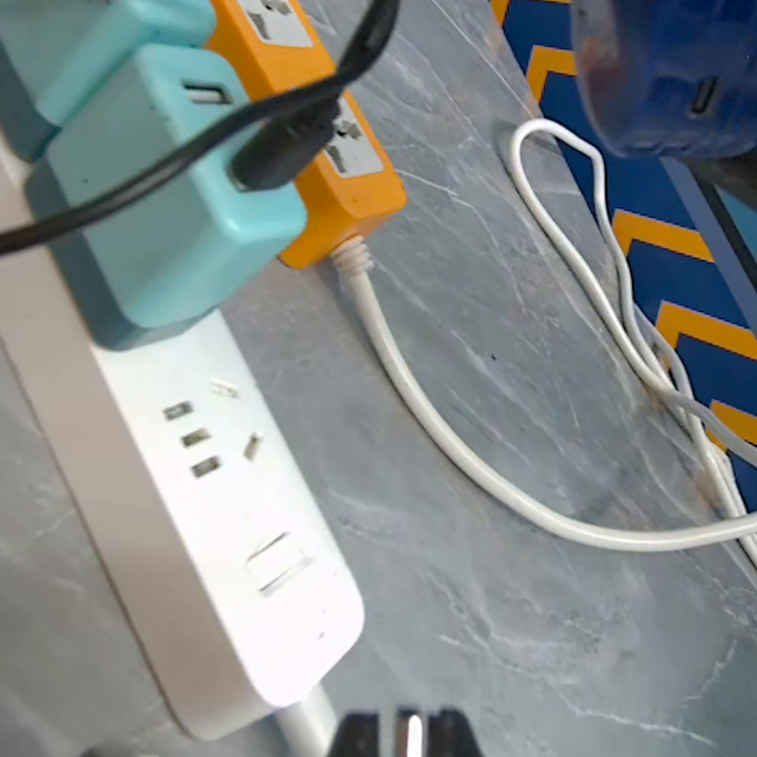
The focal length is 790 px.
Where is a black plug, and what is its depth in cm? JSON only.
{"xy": [279, 152], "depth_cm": 14.1}
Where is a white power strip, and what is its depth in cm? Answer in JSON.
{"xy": [232, 578], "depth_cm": 16.2}
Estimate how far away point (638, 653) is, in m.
0.335
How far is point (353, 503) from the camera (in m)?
0.240
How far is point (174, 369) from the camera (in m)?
0.176
